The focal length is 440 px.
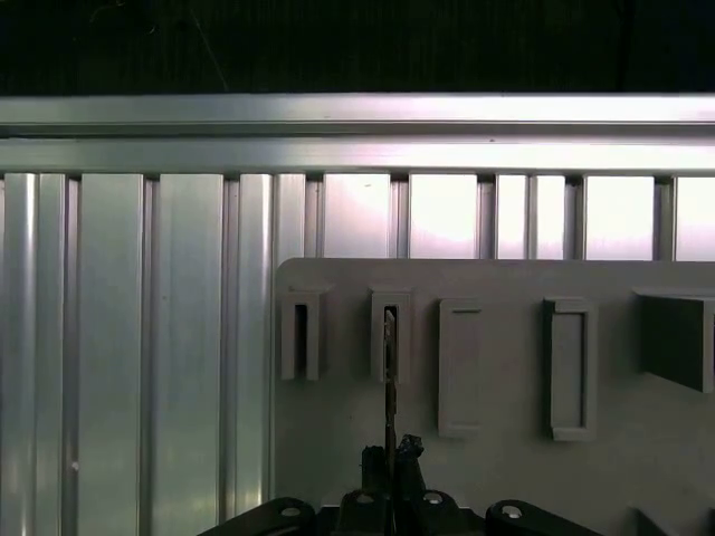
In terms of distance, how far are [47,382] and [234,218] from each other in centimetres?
12.2

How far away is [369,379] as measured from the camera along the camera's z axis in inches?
7.83

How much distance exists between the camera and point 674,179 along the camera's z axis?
198mm

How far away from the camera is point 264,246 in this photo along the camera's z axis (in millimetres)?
207

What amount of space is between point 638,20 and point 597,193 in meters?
1.069

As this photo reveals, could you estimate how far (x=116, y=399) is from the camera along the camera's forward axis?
21.1 centimetres

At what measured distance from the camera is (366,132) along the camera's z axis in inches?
8.06

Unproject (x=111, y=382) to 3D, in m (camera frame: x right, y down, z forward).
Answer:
(-0.118, 0.052, 0.211)

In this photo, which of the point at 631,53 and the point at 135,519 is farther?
the point at 631,53

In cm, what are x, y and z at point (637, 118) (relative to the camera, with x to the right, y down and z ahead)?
(12.6, -7.0, 19.7)

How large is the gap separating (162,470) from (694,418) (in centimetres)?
24.4

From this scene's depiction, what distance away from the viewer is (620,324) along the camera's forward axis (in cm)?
19.3

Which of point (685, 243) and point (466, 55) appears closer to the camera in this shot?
point (685, 243)

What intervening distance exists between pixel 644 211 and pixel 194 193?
20.6 cm

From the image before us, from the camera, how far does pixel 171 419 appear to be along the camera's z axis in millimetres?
210

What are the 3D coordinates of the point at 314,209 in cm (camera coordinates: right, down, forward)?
(-1.9, -3.0, 20.8)

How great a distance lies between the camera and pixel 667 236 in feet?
0.651

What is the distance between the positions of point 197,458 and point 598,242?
0.694 feet

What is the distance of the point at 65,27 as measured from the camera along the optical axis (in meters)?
1.028

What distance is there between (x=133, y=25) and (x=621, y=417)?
1.227m
